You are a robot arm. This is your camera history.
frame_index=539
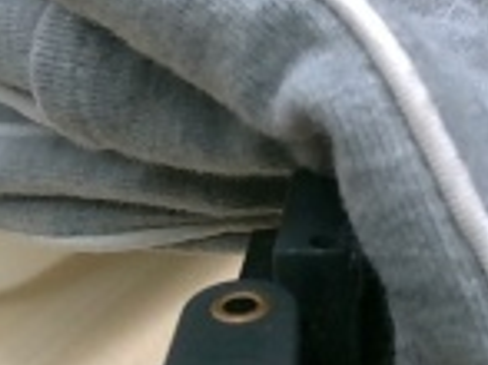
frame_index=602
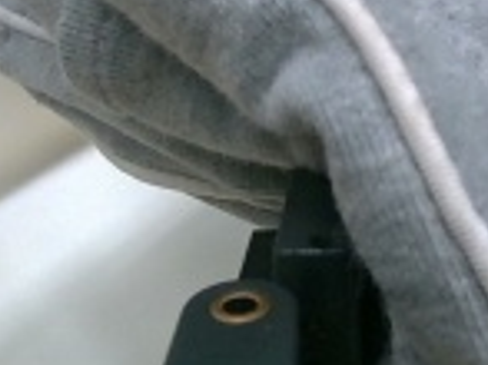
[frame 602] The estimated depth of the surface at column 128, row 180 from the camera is 0.27 m.
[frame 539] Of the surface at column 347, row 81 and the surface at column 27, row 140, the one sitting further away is the surface at column 27, row 140.
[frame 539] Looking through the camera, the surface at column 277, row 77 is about 0.08 m away.
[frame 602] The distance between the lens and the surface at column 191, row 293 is 0.25 m.
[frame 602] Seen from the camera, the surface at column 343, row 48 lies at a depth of 0.08 m.
